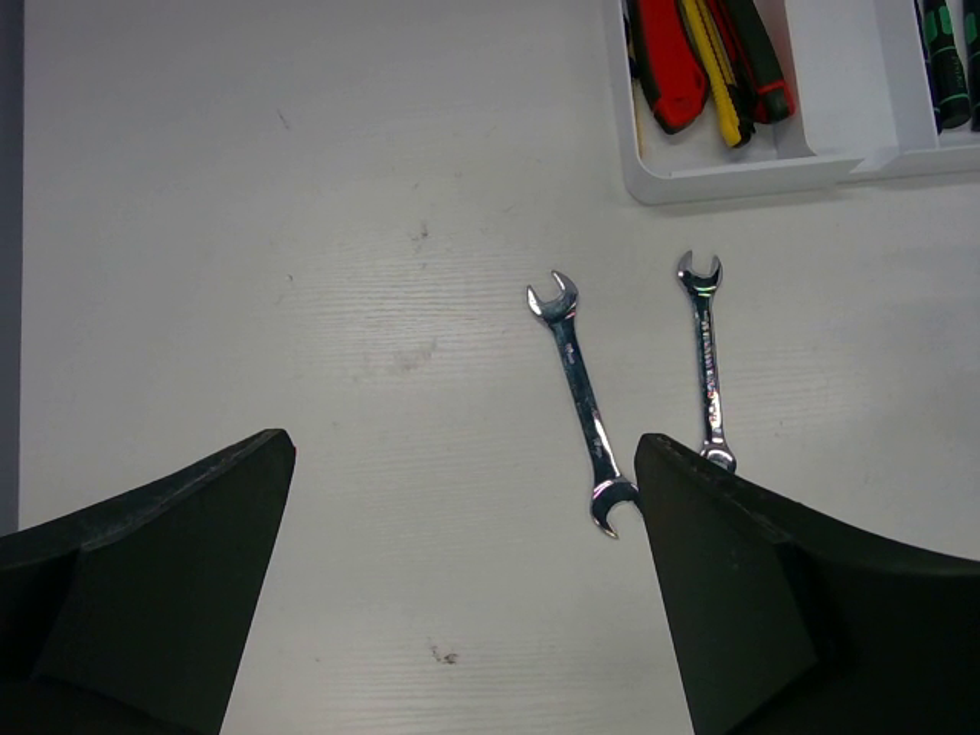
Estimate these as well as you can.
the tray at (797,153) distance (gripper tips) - 13.3 inches.
